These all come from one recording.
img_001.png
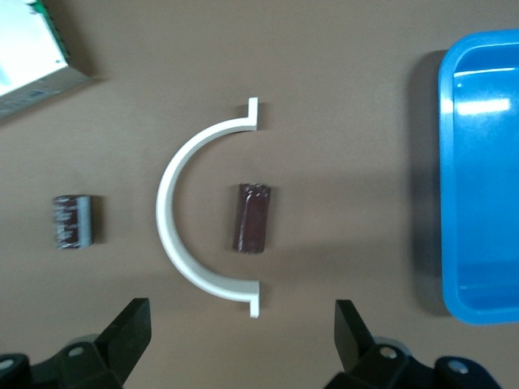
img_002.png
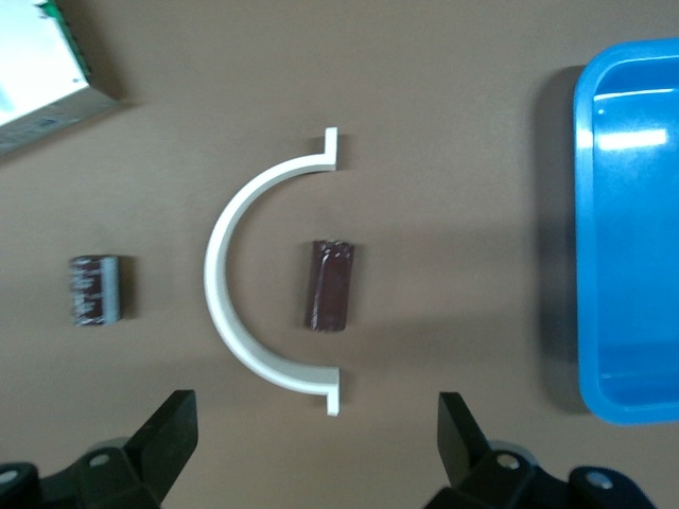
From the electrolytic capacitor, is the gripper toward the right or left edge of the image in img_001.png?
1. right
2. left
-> 1
